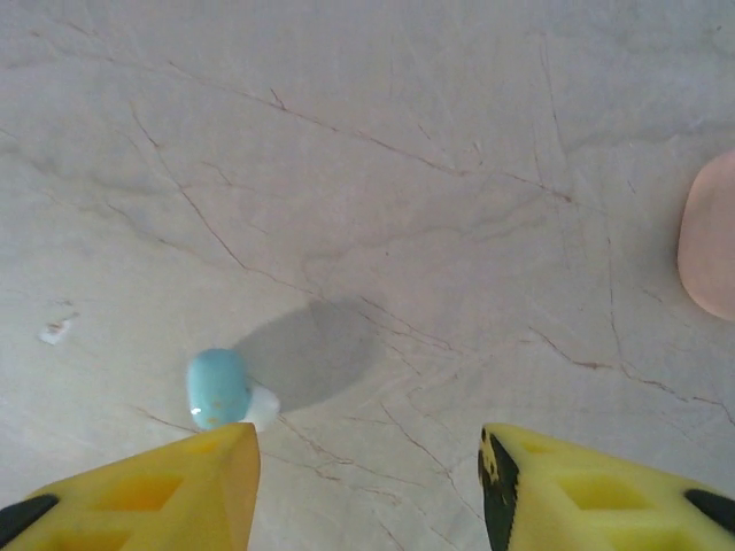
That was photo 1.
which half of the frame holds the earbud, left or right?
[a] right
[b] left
b
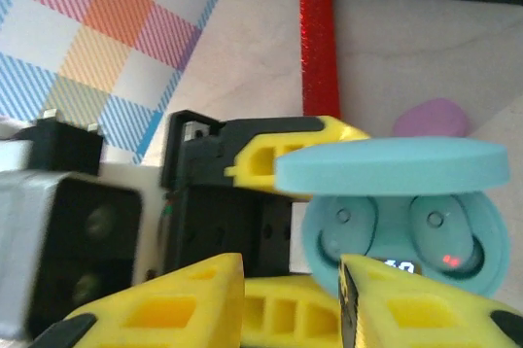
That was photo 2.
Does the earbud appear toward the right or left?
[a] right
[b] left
a
